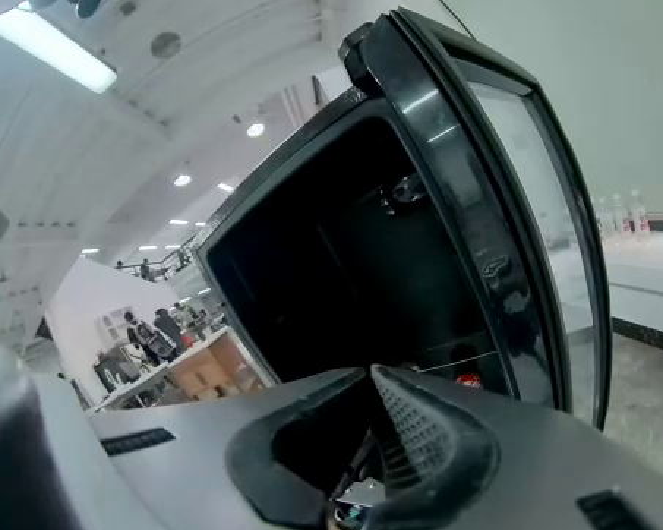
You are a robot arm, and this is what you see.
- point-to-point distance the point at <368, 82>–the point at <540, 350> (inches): 10.3
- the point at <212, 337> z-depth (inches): 87.1
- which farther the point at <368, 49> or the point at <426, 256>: point at <426, 256>
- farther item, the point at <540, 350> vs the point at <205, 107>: point at <205, 107>
